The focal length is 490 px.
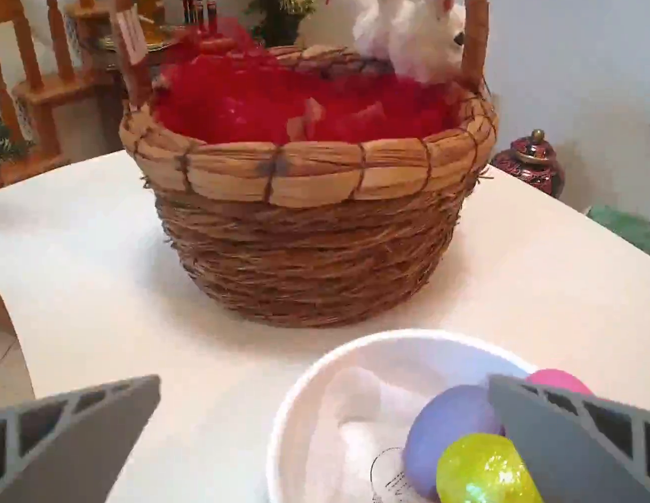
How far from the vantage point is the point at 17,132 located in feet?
4.191

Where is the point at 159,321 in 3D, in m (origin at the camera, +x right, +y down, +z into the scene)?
(-0.108, 0.045, 0.311)

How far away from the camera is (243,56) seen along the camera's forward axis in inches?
14.72

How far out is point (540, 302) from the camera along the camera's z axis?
33.7 centimetres

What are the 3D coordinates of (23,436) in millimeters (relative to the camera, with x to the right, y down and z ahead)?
(-50, 30, 74)

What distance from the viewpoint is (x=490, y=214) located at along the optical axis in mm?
428

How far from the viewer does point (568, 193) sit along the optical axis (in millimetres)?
1478

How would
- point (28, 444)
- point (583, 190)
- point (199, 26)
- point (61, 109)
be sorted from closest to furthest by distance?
point (28, 444) < point (199, 26) < point (61, 109) < point (583, 190)

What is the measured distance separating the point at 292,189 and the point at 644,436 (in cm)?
17.9

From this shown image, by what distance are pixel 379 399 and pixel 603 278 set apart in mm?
233

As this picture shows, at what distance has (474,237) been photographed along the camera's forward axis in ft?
1.310

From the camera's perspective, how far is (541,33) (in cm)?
131.9

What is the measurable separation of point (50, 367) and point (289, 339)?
0.144 m

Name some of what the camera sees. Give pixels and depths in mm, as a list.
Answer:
- low white bowl (283, 450): 187 mm
- brown wicker basket (309, 245): 256 mm

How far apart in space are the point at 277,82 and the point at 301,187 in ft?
0.647

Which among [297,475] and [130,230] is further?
[130,230]

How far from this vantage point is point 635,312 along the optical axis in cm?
33.1

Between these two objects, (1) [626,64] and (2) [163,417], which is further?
(1) [626,64]
